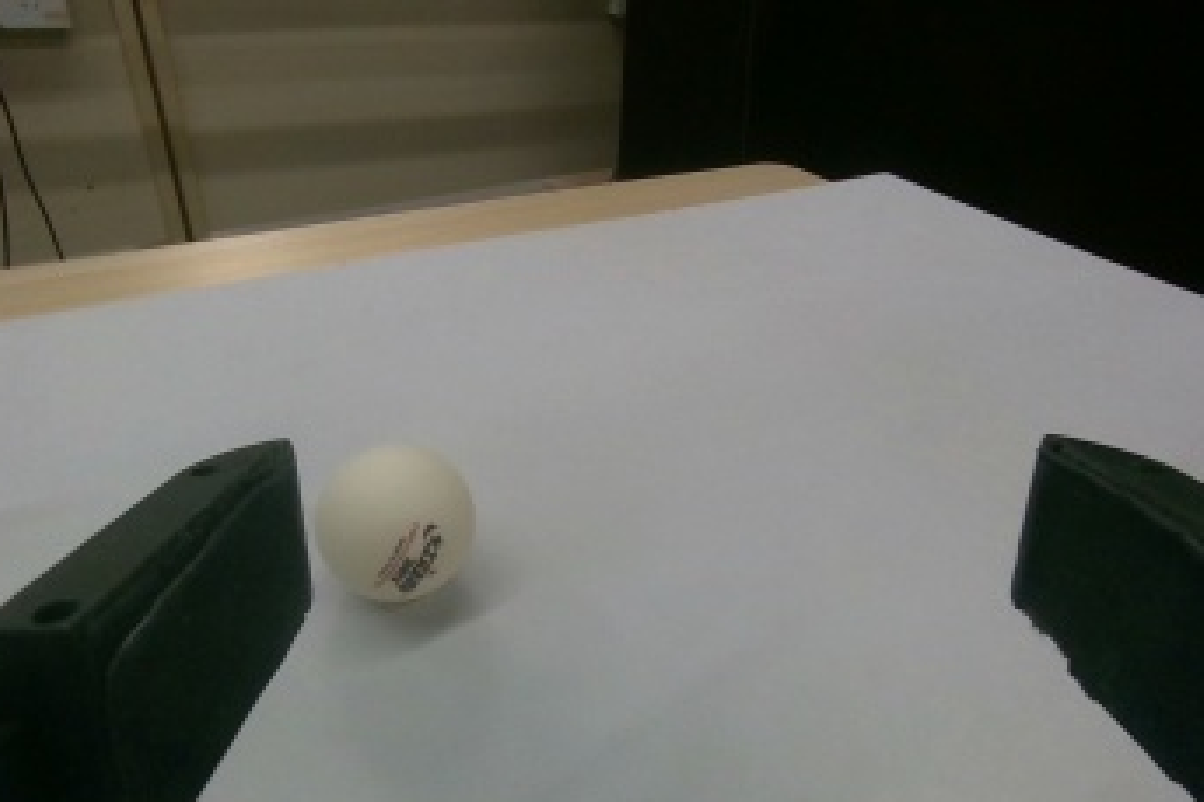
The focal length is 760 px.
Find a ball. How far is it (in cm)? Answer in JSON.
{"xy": [397, 527], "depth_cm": 17.9}
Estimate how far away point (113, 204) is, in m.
1.263
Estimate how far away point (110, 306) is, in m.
0.307
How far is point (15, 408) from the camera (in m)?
0.250
